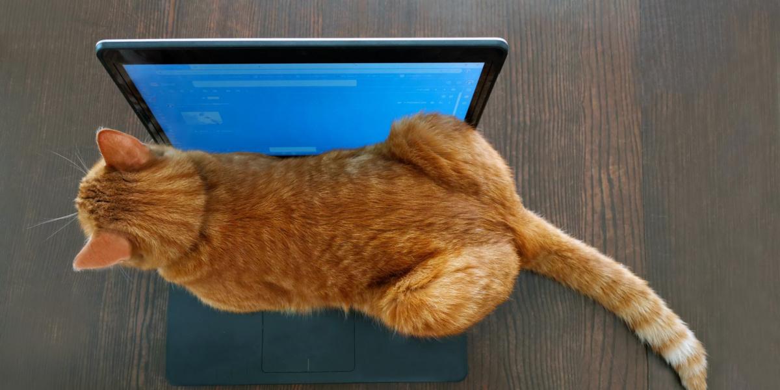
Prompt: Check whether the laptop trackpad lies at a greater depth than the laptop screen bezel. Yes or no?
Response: Yes

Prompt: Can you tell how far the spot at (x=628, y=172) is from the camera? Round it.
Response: That's 31 in.

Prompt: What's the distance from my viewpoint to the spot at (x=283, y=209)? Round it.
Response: Approximately 24 in.

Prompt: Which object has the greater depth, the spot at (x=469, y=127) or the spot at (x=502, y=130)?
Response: The spot at (x=502, y=130) lies farther out.

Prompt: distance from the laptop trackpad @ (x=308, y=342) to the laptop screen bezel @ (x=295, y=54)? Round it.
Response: Somewhere around 15 in.

